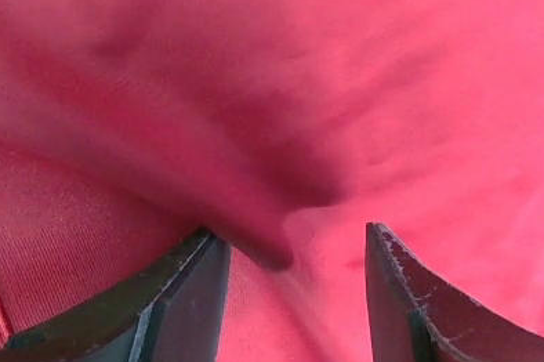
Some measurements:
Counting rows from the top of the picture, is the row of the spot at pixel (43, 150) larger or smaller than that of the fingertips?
The row number is smaller for the spot at pixel (43, 150).

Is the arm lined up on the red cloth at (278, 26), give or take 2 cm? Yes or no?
No

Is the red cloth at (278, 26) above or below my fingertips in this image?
In the image, the red cloth at (278, 26) is above the fingertips.

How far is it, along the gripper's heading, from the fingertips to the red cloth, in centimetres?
About 1.8 cm along the axis.

